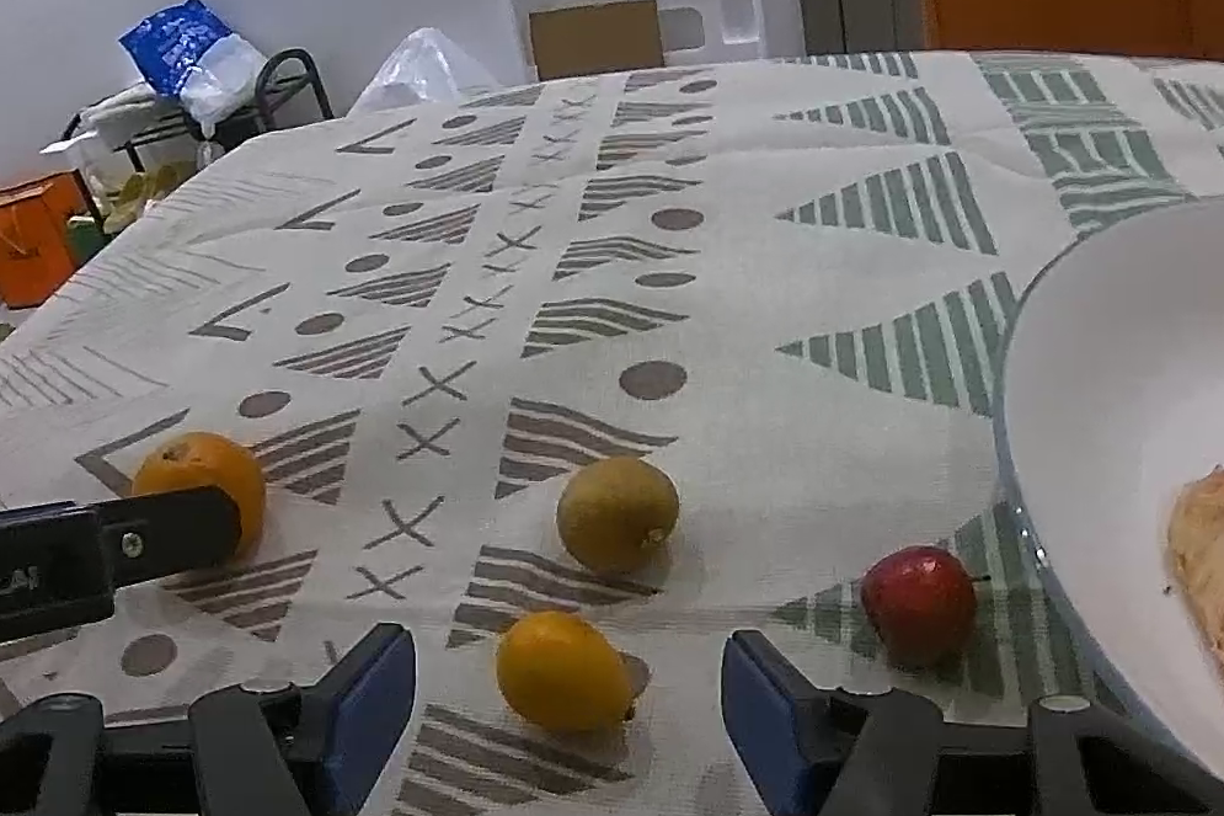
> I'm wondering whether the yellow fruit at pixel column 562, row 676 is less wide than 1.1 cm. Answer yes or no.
no
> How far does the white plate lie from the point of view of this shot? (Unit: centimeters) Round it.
20 cm
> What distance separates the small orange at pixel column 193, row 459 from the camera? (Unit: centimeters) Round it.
24 cm
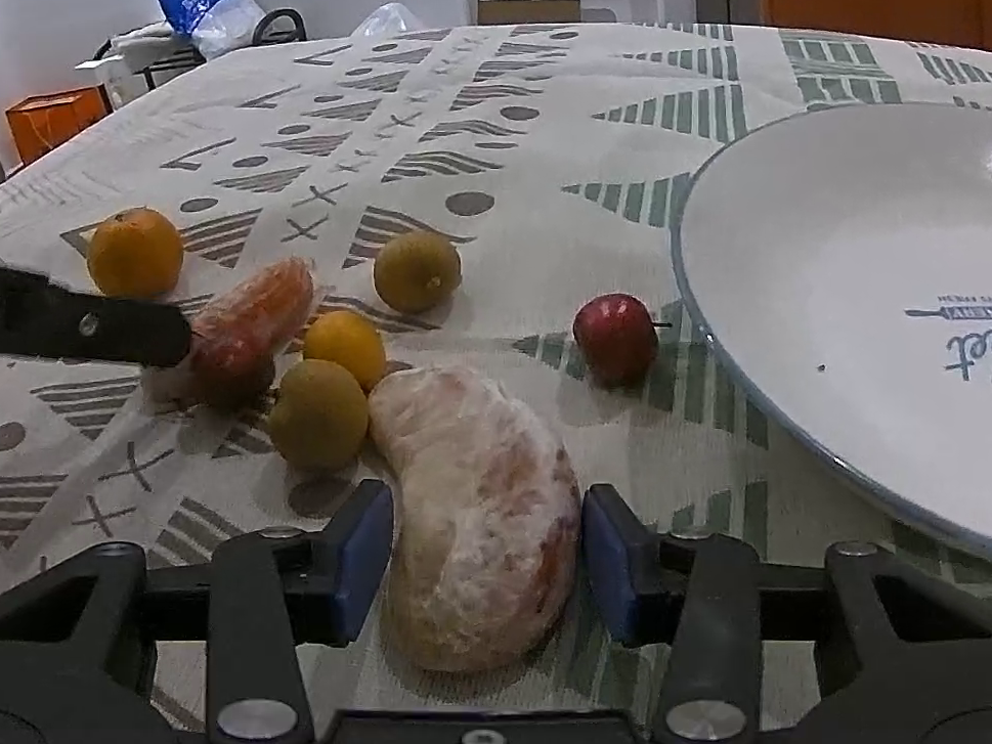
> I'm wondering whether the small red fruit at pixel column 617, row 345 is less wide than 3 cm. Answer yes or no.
yes
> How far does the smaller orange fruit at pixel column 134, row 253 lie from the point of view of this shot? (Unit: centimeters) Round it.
27 cm
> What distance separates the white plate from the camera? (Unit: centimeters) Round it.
23 cm
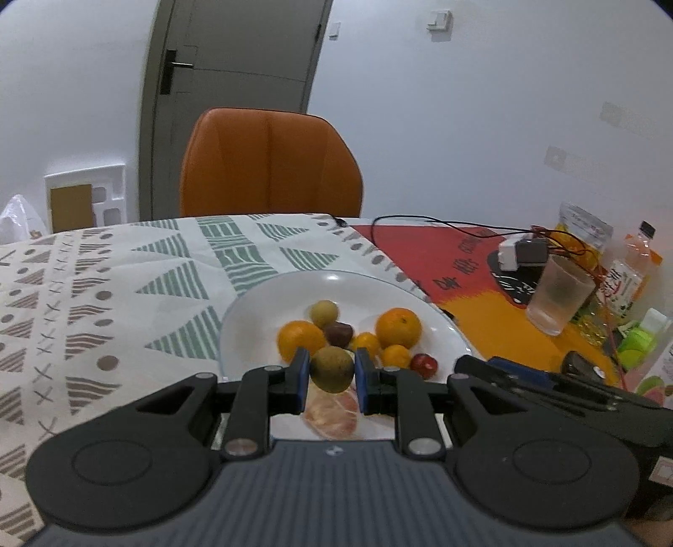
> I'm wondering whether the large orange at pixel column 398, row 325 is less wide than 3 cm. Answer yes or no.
no
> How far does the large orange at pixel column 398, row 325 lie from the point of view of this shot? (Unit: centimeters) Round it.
26 cm
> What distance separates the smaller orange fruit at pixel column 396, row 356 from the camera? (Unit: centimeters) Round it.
25 cm
